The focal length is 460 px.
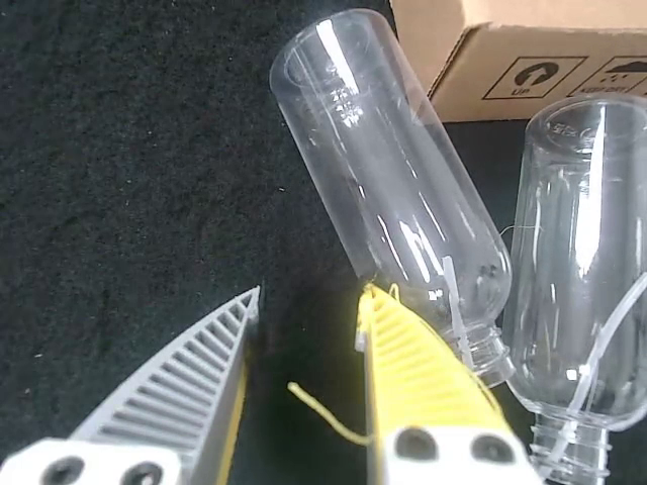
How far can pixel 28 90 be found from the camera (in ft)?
0.599

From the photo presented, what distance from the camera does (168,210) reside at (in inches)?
6.76

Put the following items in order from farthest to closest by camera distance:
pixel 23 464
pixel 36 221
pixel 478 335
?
pixel 36 221 → pixel 478 335 → pixel 23 464

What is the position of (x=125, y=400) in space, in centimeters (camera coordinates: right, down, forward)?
(-3.8, 3.4, 9.4)

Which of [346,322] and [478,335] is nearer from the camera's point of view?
[478,335]

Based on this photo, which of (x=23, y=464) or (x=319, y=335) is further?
(x=319, y=335)

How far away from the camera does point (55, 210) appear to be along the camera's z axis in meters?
0.170

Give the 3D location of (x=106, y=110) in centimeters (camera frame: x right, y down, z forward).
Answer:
(-8.2, -4.9, 18.3)

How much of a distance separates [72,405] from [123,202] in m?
0.072

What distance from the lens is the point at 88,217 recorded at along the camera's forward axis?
0.560 ft

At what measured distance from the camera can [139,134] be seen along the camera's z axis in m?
0.180

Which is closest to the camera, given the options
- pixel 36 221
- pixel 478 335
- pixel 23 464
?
pixel 23 464

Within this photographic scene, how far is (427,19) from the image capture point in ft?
0.553

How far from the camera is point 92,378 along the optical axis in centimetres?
15.6

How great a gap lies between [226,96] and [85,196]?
0.223 ft

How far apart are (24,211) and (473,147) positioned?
17.7 centimetres

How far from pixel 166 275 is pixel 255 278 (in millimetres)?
32

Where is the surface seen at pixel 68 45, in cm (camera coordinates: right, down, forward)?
(-10.1, -7.8, 19.0)

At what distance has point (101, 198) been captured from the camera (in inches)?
6.82

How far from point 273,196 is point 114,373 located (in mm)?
84

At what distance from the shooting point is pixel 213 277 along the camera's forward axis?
0.555 feet

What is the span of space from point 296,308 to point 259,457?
0.170 feet
